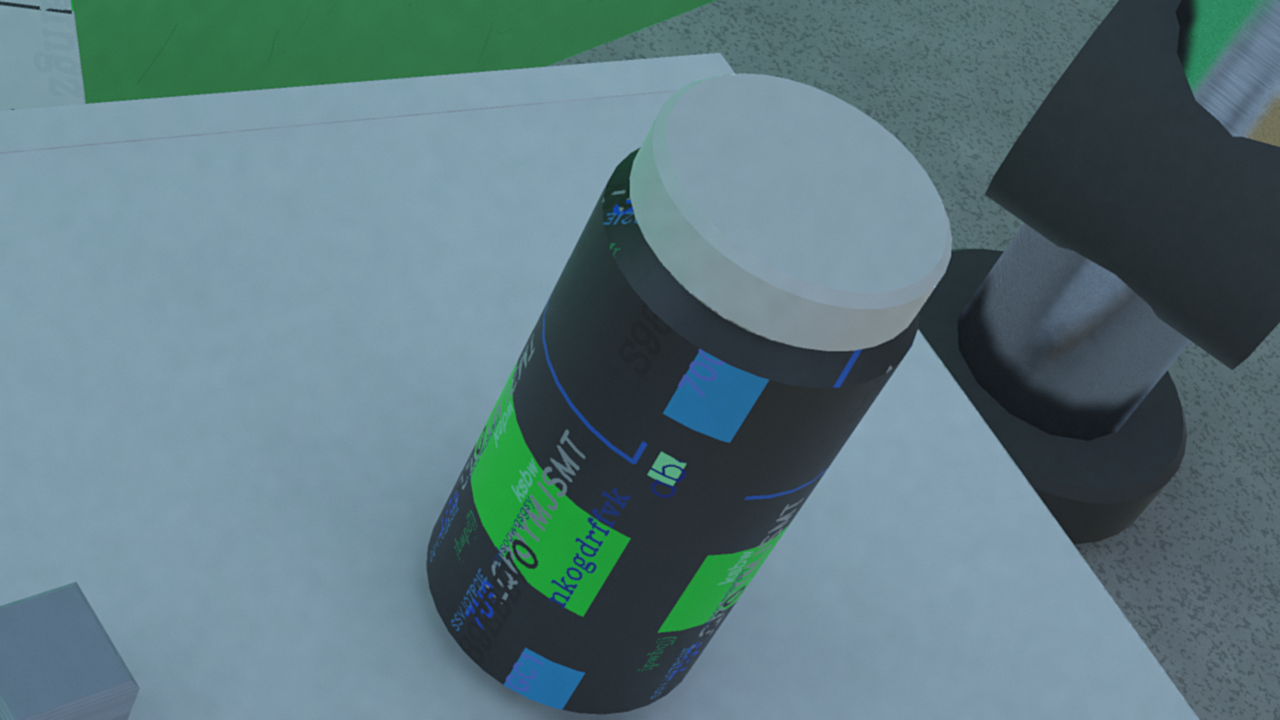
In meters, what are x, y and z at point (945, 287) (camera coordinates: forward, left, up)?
(0.903, -0.127, 0.030)

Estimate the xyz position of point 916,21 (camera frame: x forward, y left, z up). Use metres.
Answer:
(1.100, -0.140, 0.171)

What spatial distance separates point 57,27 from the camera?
23.56 inches

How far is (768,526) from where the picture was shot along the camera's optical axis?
0.42 m

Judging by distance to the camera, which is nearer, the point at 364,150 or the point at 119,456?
the point at 119,456

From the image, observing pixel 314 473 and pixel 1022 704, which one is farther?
pixel 1022 704

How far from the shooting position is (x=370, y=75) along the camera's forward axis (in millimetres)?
1368

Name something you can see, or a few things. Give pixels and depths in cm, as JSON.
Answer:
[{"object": "jar", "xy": [685, 389], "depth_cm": 38.3}]

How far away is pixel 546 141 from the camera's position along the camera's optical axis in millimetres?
580

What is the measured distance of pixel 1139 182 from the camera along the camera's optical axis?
77.5 cm

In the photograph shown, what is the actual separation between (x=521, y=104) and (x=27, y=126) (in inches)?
5.33

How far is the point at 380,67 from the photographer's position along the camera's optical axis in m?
1.37

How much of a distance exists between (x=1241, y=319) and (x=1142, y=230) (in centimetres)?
4.8

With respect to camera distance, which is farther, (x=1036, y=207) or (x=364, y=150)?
(x=1036, y=207)

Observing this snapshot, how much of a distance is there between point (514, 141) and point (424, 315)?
0.07m

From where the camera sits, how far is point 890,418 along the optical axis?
1.829 ft

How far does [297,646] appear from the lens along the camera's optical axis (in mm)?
442

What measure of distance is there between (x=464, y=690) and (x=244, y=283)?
0.379ft
